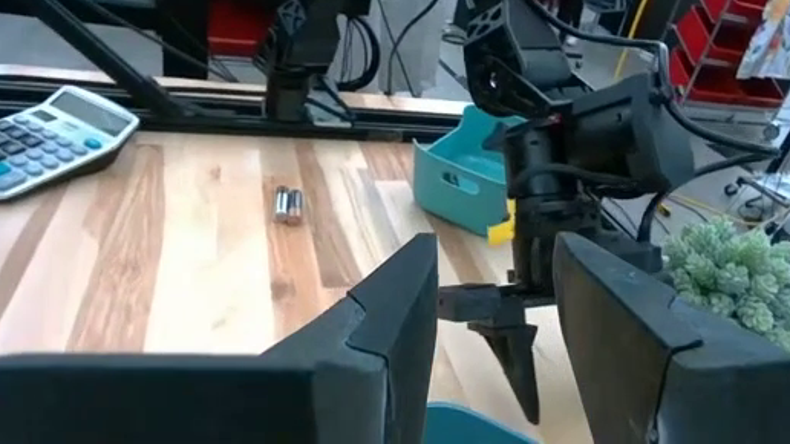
Q: Which direction, left or right, in the camera's frame, would you tell someone to slide the gripper so it sits level with the plant side to side?
A: right
Q: Turn this photo 90° to the right: does the plant end up above or below the black-and-copper battery at (294, 213)?
A: below
Q: In the camera view, is neither 'the gripper is left of the black-and-copper battery at (294, 213)' nor 'the black-and-copper battery at (294, 213) is right of the gripper' false?
A: no
